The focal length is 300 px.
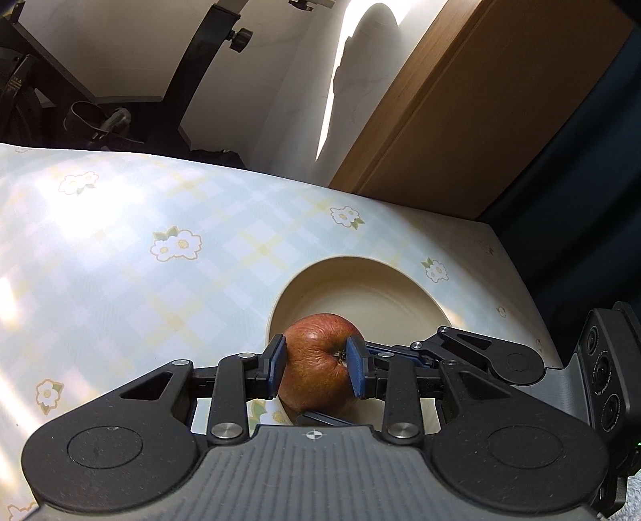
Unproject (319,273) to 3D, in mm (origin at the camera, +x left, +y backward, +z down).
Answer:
(-4, -253, 2)

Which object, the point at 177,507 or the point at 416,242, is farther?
the point at 416,242

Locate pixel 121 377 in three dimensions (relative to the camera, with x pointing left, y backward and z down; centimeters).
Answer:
(12.9, -16.0, 7.1)

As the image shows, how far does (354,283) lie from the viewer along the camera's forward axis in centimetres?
27.7

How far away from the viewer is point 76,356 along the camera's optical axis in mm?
150

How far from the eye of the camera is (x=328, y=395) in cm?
14.8

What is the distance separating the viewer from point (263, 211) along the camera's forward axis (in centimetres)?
30.5

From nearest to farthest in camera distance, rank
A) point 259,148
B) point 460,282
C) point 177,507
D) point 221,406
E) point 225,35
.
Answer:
point 177,507 < point 221,406 < point 460,282 < point 225,35 < point 259,148

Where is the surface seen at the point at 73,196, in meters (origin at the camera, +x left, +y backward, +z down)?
(0.233, -0.211, -0.071)

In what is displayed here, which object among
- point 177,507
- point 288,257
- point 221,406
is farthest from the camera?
point 288,257

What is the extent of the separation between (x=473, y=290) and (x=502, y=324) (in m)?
0.070

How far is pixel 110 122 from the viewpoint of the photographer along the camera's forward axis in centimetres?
35.6

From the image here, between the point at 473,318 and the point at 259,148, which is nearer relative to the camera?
the point at 473,318

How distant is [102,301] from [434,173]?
0.453m

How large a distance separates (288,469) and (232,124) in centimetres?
100.3

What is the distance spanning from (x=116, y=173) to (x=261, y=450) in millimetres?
311

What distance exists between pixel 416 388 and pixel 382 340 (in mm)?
189

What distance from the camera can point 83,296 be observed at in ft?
0.572

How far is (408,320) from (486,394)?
0.703 ft

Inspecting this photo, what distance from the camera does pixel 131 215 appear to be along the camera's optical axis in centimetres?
23.2

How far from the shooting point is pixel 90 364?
0.153 m

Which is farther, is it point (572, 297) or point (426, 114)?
point (572, 297)

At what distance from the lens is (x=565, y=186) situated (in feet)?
1.392
